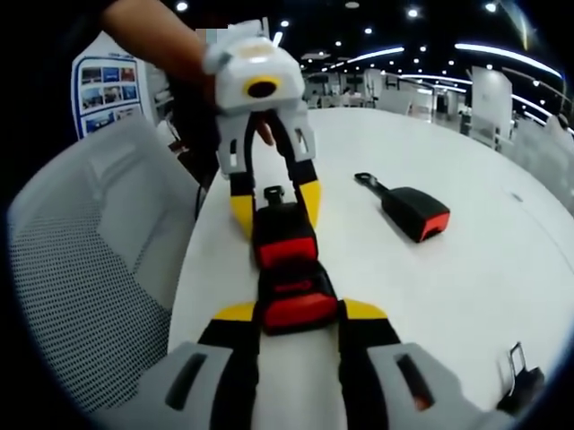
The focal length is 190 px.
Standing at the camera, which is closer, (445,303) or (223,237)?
(445,303)

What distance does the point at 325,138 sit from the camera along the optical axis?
0.50m

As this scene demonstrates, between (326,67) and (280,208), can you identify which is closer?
(280,208)

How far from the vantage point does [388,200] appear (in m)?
0.19

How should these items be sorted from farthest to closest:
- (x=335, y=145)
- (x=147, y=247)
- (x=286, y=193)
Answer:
(x=335, y=145), (x=286, y=193), (x=147, y=247)

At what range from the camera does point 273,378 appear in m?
0.08

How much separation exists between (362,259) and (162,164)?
0.29 meters

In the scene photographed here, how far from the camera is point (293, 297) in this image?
0.341ft

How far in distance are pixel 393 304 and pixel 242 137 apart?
0.19 metres

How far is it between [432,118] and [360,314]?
20.962ft

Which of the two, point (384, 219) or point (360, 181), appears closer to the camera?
point (384, 219)

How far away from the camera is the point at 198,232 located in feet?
0.69

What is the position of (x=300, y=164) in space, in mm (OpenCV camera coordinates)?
(6, -53, 176)

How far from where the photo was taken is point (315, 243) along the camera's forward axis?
5.63 inches

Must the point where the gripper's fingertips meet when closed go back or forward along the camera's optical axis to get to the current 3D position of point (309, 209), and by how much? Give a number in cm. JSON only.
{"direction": "forward", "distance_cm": 5.9}

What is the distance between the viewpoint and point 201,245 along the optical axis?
189 mm

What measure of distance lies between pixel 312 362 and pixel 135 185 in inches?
9.86

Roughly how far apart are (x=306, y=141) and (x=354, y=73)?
6387mm

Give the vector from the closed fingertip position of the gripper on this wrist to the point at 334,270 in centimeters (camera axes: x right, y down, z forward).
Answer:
(2.9, -2.0, 2.3)

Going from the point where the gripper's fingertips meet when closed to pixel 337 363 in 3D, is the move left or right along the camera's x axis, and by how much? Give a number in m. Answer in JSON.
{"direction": "right", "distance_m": 0.023}

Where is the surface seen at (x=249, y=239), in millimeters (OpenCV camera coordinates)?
(-45, 21, 190)

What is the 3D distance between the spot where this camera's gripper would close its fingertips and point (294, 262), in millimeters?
33

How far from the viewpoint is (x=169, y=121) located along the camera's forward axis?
909mm

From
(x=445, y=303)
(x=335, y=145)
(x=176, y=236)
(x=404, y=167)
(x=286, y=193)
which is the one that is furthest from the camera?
(x=335, y=145)

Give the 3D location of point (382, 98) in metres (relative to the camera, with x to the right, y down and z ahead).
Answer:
(0.814, -1.108, 1.325)

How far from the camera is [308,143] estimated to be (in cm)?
16.9

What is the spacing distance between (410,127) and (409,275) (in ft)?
2.61
